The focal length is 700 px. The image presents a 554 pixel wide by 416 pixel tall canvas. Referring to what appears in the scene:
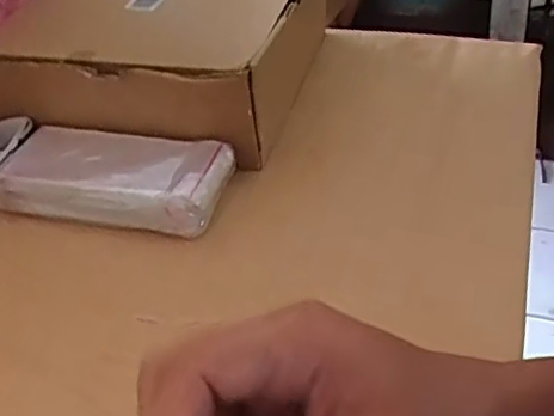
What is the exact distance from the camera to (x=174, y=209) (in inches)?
21.20

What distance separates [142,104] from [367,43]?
0.288 m

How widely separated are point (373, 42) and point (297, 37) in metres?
0.100

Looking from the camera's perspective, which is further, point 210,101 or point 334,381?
point 210,101

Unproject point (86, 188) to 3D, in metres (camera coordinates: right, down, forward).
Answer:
(-0.150, -0.016, 0.557)

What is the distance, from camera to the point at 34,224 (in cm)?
58.3

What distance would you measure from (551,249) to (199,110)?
136.1 centimetres

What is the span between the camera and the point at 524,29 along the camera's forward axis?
2467 mm

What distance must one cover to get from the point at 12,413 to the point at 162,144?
0.800 feet

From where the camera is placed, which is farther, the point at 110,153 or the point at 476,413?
the point at 110,153

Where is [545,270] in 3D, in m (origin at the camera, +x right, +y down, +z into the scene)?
(0.647, 0.151, 1.652)

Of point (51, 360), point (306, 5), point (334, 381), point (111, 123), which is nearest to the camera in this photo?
point (334, 381)

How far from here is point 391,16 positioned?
2.554 meters

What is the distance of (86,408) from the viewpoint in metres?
0.433

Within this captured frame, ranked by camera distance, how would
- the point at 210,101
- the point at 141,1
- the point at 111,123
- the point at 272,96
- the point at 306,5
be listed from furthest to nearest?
1. the point at 272,96
2. the point at 306,5
3. the point at 141,1
4. the point at 111,123
5. the point at 210,101

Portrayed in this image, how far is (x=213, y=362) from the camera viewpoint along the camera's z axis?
22.9 cm

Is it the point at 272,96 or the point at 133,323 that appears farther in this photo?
the point at 272,96

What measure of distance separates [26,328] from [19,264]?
7.4cm

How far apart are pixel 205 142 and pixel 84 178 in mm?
101

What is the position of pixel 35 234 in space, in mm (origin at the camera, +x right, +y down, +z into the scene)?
(-196, 22, 575)

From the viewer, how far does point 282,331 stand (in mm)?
236

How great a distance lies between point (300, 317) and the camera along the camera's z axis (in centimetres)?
24.0

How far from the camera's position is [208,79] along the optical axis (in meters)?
0.546
